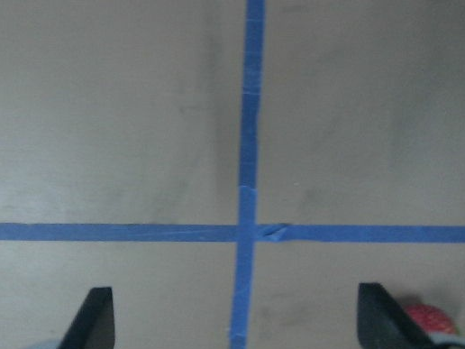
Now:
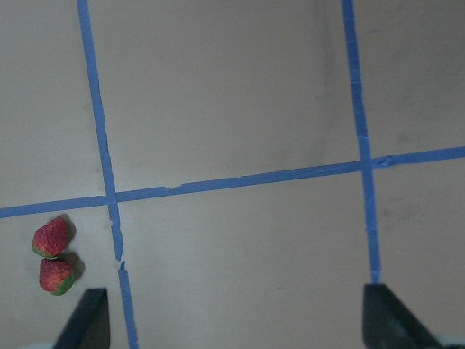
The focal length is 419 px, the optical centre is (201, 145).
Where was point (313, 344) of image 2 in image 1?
out of view
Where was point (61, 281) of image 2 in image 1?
out of view
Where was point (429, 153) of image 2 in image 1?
[347, 229]
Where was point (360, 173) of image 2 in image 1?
[233, 245]
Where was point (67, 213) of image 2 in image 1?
out of view
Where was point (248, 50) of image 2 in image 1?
[70, 0]
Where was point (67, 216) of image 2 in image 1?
out of view
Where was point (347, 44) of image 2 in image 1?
[247, 24]
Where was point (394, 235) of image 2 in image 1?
[271, 348]
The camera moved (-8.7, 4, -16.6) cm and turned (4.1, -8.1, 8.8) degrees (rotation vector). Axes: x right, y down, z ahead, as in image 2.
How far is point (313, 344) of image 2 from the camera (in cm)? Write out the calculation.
In image 1: out of view, so can't triangulate
Depth by eye ≈ 40.4 cm
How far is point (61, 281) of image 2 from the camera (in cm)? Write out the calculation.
In image 1: out of view, so can't triangulate
Depth by eye ≈ 39.7 cm
